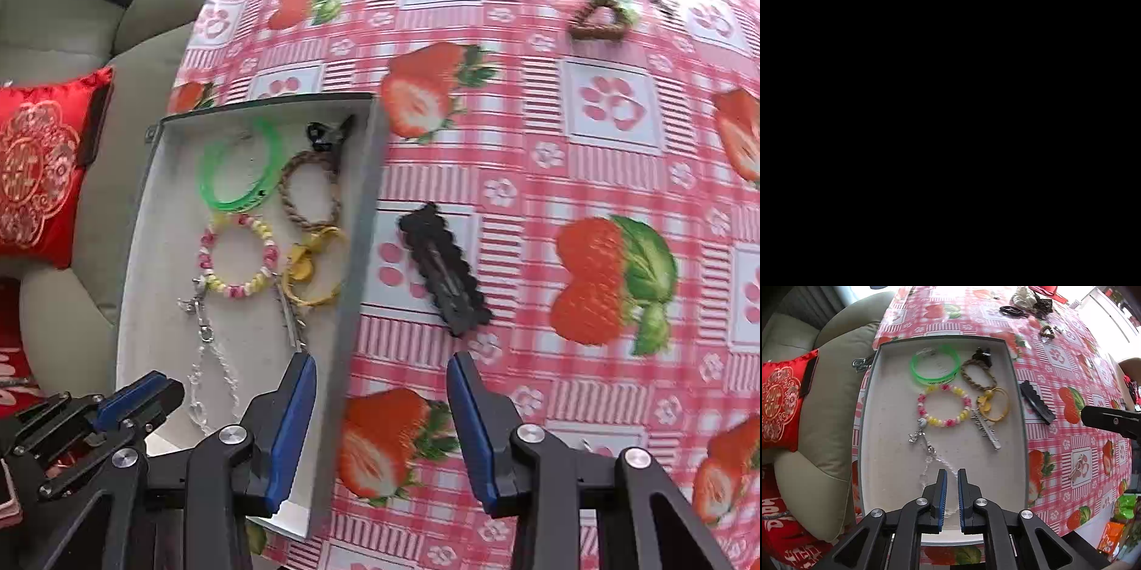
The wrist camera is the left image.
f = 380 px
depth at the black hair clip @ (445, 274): 22cm
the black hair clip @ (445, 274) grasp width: 3cm
